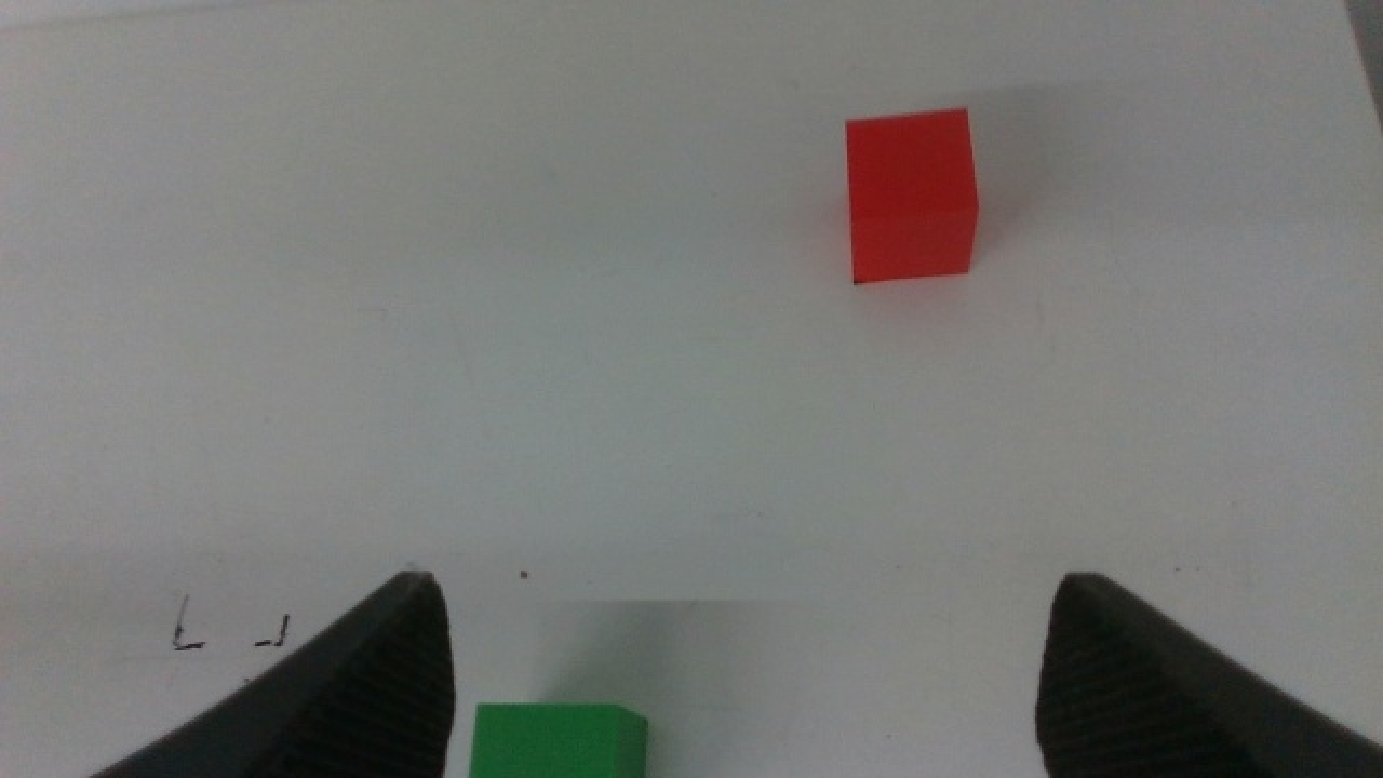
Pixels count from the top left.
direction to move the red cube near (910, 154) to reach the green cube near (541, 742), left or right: left
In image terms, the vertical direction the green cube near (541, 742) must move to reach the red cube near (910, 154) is up.
